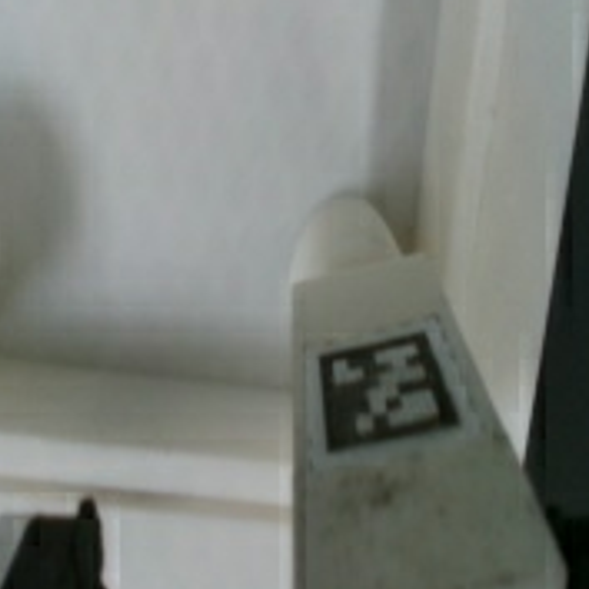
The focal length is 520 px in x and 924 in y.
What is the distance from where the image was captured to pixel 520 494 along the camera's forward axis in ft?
0.232

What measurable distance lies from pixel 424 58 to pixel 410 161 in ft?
0.052

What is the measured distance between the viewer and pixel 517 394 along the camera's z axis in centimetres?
13.3

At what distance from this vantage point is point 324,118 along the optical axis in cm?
14.4

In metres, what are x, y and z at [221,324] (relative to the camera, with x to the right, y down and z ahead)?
(-0.021, 0.005, 0.151)

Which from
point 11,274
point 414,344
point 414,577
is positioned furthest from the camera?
point 11,274

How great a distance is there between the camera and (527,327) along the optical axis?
0.130 m

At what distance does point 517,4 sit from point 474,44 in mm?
10

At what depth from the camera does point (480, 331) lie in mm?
130

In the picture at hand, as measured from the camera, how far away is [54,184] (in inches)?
5.61

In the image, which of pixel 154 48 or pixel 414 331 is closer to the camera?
pixel 414 331

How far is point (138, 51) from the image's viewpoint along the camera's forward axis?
13.9 cm

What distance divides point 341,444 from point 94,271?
0.092 m

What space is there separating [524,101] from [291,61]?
0.190ft

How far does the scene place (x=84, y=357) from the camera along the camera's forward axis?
0.491ft

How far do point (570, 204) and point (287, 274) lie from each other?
0.273 ft

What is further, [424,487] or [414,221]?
[414,221]

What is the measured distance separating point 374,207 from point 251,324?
0.040 metres

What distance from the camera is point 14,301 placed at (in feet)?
0.480

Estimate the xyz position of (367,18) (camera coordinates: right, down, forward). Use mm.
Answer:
(20, -42, 140)

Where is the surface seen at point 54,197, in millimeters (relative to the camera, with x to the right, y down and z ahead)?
(-66, -15, 143)

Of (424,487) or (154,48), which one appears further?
(154,48)

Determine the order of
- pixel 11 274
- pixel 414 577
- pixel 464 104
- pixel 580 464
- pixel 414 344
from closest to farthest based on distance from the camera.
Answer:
pixel 414 577 < pixel 414 344 < pixel 464 104 < pixel 11 274 < pixel 580 464
